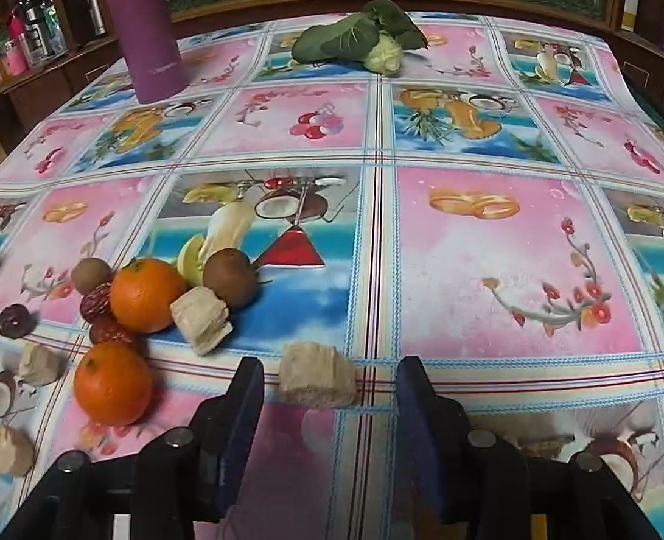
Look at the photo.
Q: What distance separates pixel <534, 389> from the camera? Answer in mm.
A: I'd say 128 mm.
Q: Compute the depth of pixel <27, 265> in camera coordinates. Answer in mm.
A: Roughly 201 mm.
Q: How far away does pixel <297, 137> sit from the point where this was shot? Answer in mm.
A: Around 260 mm.
